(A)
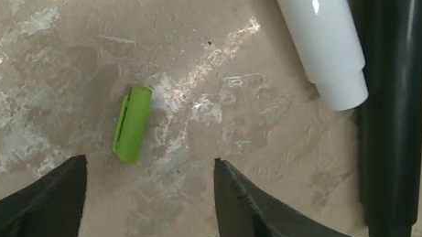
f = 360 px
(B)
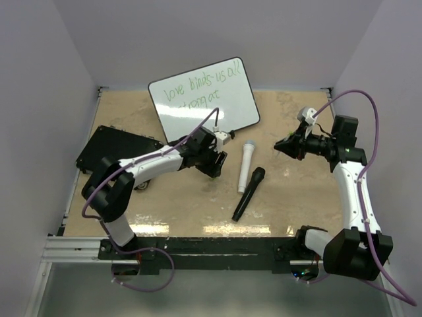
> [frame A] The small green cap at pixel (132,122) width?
15 millimetres.
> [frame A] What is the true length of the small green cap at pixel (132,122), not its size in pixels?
43 millimetres.
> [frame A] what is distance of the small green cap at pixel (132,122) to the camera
191 millimetres.
